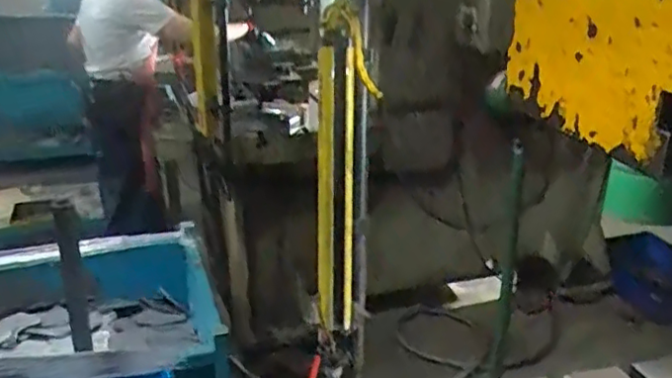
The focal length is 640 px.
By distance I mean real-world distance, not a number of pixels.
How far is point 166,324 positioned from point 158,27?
0.814 meters

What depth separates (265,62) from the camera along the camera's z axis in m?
1.866

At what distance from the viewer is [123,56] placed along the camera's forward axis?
1561 mm

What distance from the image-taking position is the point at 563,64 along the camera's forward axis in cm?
34.6

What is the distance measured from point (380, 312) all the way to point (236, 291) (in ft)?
1.893

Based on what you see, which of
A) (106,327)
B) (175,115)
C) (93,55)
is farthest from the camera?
(175,115)

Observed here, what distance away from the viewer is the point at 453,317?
2177 mm

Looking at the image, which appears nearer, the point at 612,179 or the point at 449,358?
the point at 449,358

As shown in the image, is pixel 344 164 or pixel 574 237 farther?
pixel 574 237

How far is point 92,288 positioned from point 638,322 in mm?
1996

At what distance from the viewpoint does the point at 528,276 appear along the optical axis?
2.286 metres

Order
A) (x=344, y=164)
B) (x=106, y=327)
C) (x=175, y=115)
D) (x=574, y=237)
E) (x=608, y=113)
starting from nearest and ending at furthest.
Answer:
(x=608, y=113) → (x=344, y=164) → (x=106, y=327) → (x=175, y=115) → (x=574, y=237)

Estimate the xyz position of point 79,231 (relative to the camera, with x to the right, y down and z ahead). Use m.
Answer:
(-1.030, 0.169, 2.568)

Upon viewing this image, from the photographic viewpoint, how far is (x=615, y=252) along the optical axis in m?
2.529

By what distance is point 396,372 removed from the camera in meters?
2.116

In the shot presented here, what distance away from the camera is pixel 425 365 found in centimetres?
211.5

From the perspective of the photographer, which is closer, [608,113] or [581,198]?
[608,113]

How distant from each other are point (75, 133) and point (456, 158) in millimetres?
1527

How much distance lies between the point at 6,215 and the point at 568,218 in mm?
2102

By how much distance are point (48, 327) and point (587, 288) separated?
1.894 meters

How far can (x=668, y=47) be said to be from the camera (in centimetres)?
27.6

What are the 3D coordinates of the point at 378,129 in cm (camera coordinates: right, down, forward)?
(12.0, -16.7, 178.9)

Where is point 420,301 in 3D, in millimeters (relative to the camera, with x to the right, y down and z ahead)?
(295, 391, 2230)
